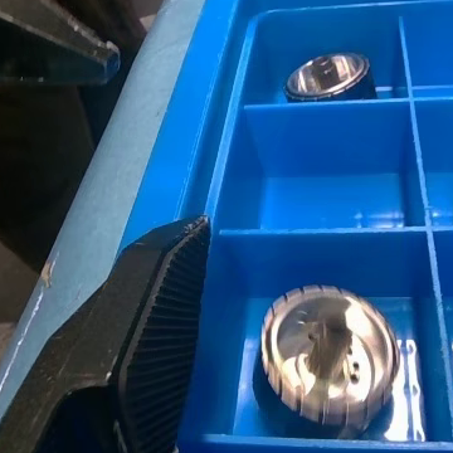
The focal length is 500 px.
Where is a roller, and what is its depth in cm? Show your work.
Pixel: (325, 347)
Edges: (263, 322), (392, 388)
Apparent size = √((392 − 263)² + (388 − 322)²) = 145 px
Physical size ≈ 3.6 cm
Depth = focal length × physical size / apparent size = 500 × 3.6 / 145 = 12.4 cm
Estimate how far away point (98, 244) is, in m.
0.182
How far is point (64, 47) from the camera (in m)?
0.087
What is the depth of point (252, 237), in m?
0.132
